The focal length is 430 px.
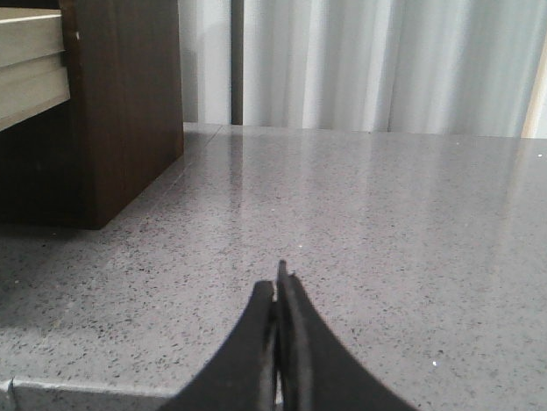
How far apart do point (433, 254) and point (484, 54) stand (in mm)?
504

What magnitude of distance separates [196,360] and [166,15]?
1.338 feet

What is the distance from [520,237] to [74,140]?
39.9 cm

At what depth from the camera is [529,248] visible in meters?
0.381

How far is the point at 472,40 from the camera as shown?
0.710 m

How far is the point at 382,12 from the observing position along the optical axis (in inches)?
27.40

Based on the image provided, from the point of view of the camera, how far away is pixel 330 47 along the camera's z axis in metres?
0.723

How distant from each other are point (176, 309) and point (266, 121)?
0.551m

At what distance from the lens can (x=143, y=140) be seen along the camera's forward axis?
1.510 ft

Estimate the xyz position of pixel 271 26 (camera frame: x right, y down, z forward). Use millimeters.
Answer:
(-4, -299, 718)

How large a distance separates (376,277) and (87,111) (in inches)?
10.25

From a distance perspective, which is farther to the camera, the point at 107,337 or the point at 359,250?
the point at 359,250

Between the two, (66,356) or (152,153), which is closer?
(66,356)

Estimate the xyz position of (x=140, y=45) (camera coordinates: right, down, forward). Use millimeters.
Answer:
(-134, -161, 433)

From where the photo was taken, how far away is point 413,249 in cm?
37.2

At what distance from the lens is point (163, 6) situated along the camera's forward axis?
0.485m

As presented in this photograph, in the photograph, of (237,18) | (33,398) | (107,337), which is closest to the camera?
(33,398)

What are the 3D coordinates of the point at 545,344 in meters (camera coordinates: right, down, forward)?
(0.164, 0.084, 0.266)

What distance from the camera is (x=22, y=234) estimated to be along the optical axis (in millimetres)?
370

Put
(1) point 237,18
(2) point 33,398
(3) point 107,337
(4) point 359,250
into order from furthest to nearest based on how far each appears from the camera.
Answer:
1. (1) point 237,18
2. (4) point 359,250
3. (3) point 107,337
4. (2) point 33,398

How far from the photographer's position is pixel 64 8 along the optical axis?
313 millimetres

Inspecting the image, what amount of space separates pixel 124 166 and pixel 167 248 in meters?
0.111

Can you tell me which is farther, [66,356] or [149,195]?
[149,195]
